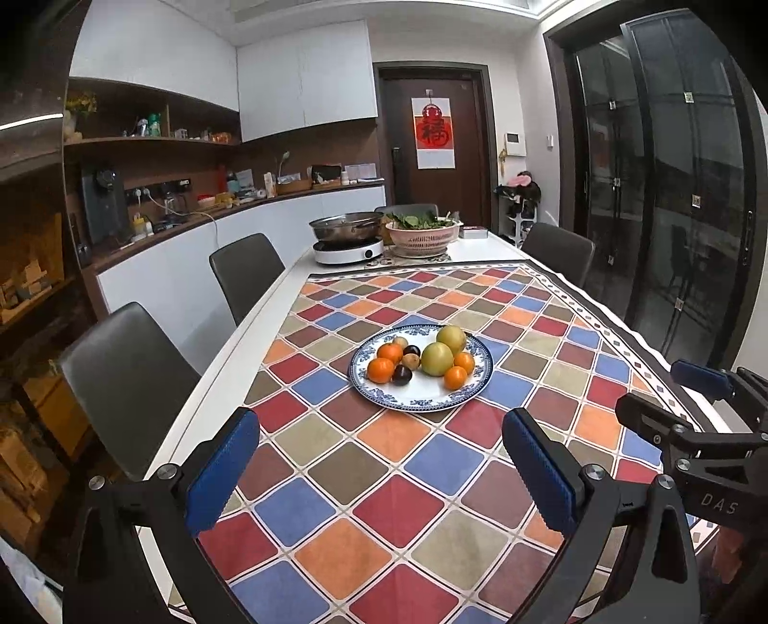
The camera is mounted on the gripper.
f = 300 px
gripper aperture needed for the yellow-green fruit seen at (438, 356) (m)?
Roughly 0.046 m
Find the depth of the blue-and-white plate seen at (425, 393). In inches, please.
Roughly 15.6 in
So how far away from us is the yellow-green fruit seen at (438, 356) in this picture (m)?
Roughly 0.411 m
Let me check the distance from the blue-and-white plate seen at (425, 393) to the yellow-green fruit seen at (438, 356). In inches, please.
Roughly 2.2 in
